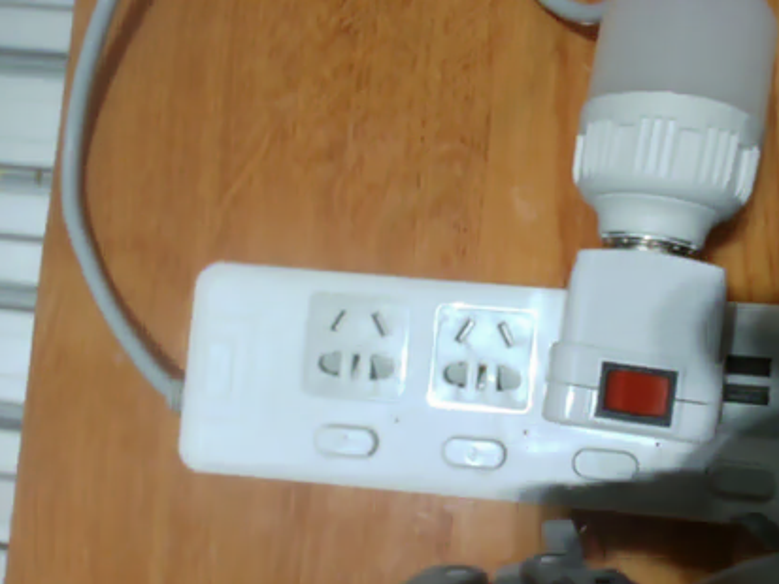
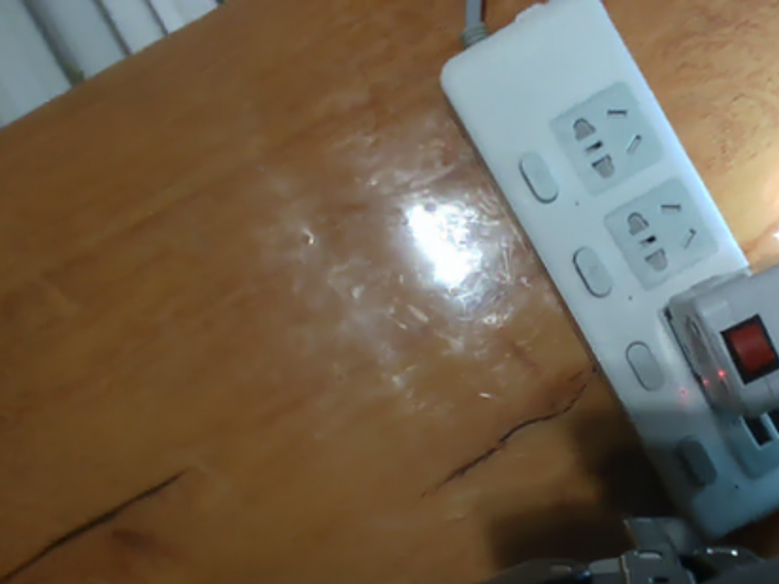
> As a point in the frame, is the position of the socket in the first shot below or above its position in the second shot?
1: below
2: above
1
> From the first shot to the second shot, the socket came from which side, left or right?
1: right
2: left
2
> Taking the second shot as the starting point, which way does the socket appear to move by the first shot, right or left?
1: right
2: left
2
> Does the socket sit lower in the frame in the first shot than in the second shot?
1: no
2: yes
2
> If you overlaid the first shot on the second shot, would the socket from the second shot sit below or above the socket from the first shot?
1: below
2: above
2
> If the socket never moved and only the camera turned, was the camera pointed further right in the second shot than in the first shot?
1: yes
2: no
2
